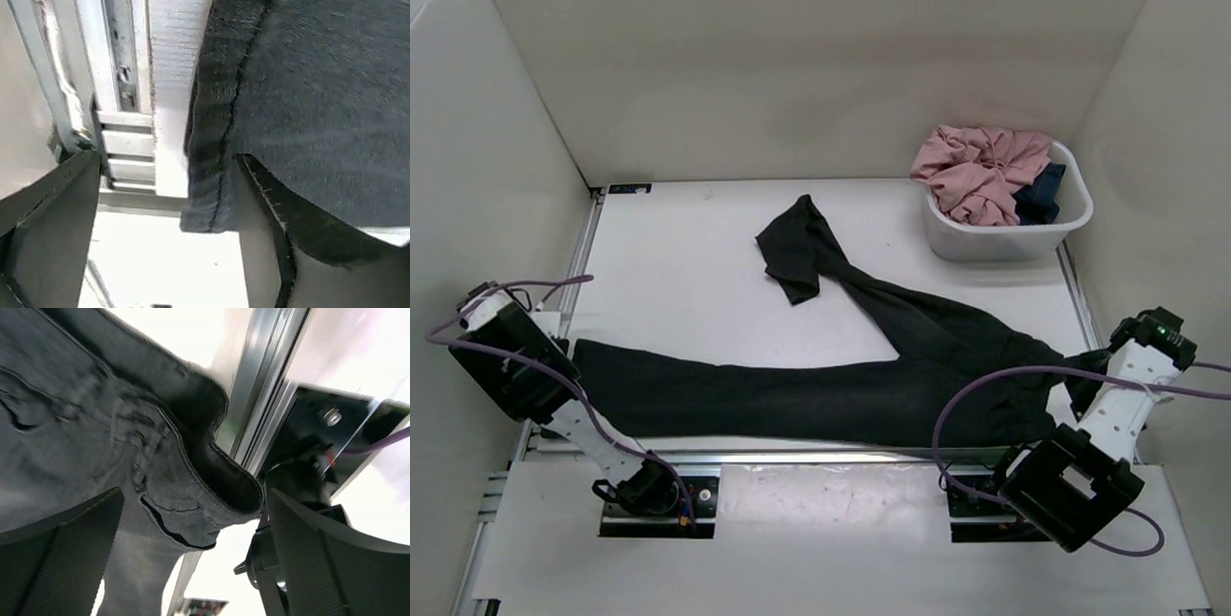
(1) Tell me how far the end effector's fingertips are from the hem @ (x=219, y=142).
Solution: 18 mm
